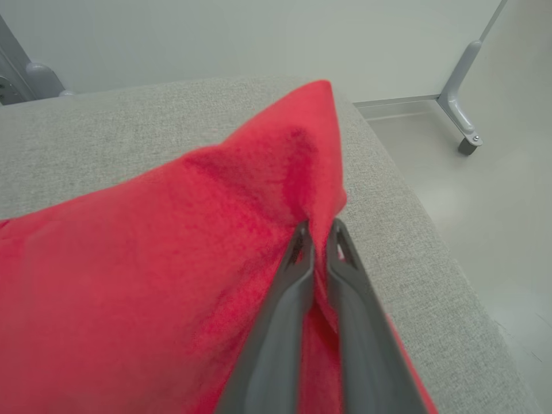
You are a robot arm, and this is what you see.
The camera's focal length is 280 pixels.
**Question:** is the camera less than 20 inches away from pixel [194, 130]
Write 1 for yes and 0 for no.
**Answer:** 1

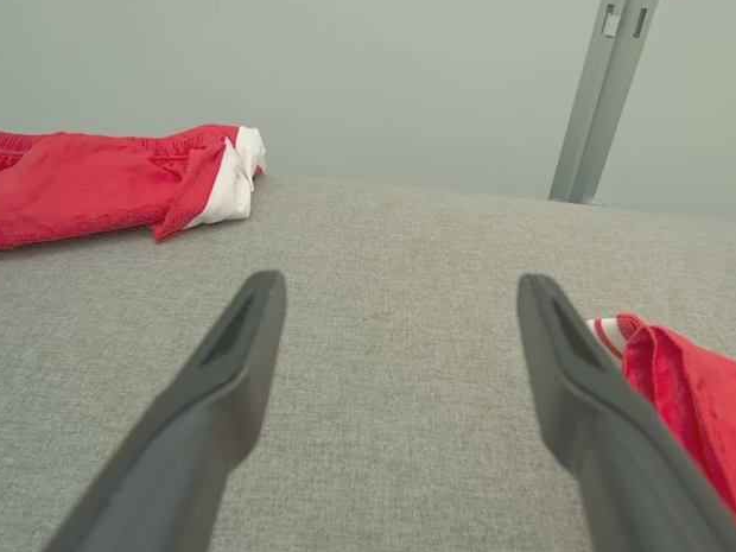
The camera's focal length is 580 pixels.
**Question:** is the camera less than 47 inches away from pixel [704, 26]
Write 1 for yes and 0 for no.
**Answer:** 1

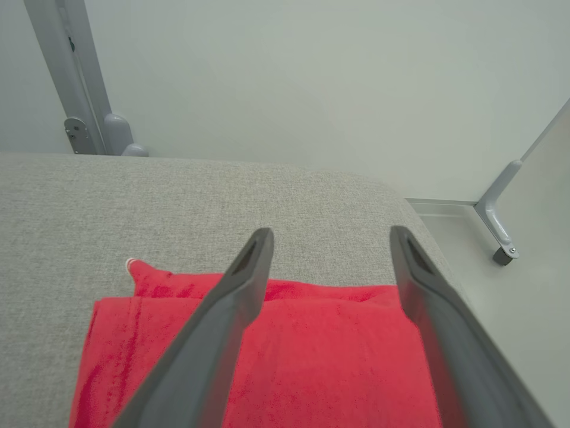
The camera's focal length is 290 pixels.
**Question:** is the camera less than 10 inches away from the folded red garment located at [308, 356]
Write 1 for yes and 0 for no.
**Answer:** 1

